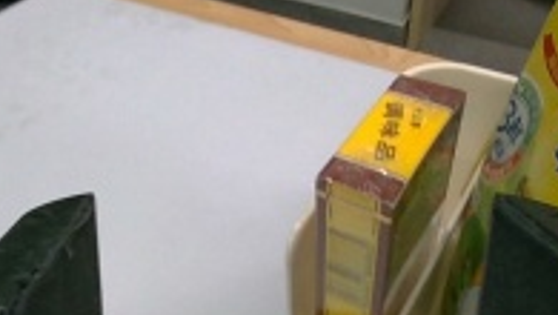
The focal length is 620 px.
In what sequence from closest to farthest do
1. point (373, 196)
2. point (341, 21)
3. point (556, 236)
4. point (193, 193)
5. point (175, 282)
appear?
point (556, 236)
point (373, 196)
point (175, 282)
point (193, 193)
point (341, 21)

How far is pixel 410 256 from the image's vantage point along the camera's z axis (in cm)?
20.7

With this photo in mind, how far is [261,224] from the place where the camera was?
1.079 ft

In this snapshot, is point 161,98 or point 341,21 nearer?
point 161,98

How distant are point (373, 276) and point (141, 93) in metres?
0.273

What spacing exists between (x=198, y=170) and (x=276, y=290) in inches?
3.86

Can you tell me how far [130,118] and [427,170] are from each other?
0.832 feet

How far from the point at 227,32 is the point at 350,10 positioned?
1.156 metres

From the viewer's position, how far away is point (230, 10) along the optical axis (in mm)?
536

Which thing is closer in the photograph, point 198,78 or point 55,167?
point 55,167

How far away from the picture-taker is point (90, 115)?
15.87 inches

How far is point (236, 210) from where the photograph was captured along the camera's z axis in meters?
0.336

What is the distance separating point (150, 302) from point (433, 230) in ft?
0.461

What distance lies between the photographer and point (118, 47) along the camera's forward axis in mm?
464

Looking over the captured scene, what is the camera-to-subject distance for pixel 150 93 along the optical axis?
0.420 m

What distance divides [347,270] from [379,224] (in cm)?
2.4

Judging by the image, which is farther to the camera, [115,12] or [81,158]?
[115,12]

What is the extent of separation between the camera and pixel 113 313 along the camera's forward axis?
286mm

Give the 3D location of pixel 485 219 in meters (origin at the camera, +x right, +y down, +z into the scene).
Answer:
(0.073, 0.022, 0.225)

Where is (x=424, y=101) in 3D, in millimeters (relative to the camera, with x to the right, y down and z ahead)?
(46, -17, 201)

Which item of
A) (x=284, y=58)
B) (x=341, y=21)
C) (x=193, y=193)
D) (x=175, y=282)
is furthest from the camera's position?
(x=341, y=21)

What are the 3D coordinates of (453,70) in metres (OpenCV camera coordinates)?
(0.073, -0.036, 0.269)

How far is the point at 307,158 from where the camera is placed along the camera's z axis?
0.368 m
